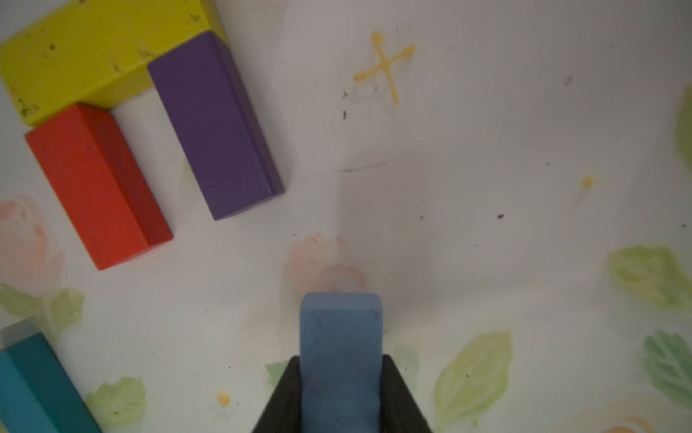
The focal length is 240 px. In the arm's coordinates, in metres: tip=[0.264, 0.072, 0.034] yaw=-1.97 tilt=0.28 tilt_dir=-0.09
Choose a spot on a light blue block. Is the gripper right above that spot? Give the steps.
Light blue block: pixel (341, 329)
Spot straight below the gripper: (341, 361)
Gap right in the image ≈ 0.001 m
Gap up in the image ≈ 0.022 m
Image right, in the arm's axes = (cos(yaw), sin(yaw)) = (cos(-1.97), sin(-1.97)) = (-0.389, -0.921)
Image up, in the arm's axes = (-sin(yaw), cos(yaw)) = (0.921, -0.389)
Move = gap right · image right + gap up · image up = 0.001 · (-0.389, -0.921) + 0.022 · (0.921, -0.389) = (0.020, -0.009) m
Goal = tip + move = (0.264, 0.072) + (0.020, -0.009) = (0.284, 0.063) m
Length of the move = √(0.020² + (-0.009)²) = 0.022 m
Lined up (within 0.02 m)? 0.022 ≥ 0.02, so no
